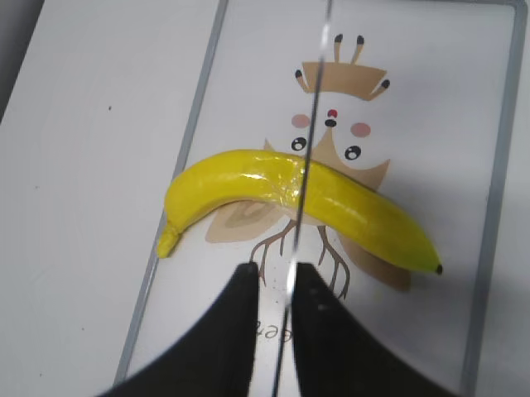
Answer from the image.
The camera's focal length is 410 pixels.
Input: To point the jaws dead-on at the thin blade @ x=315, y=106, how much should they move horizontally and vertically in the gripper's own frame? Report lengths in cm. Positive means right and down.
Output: [3.1, -2.5]
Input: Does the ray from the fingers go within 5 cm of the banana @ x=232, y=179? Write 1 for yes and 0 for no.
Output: 1
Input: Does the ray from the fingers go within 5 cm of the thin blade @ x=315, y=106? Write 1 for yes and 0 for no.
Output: 1
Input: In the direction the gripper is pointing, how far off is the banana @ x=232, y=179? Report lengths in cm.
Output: 14.3
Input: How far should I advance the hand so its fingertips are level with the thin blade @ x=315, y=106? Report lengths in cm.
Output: 18.9
